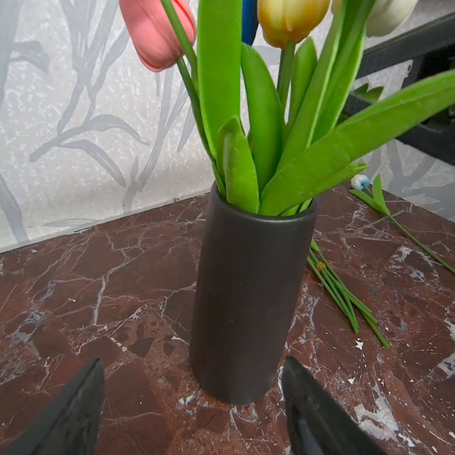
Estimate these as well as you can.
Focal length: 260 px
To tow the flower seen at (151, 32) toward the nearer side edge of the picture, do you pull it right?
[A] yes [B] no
B
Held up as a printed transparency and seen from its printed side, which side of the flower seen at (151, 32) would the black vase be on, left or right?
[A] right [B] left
A
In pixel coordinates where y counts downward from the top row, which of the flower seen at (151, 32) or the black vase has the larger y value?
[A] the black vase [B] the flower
A
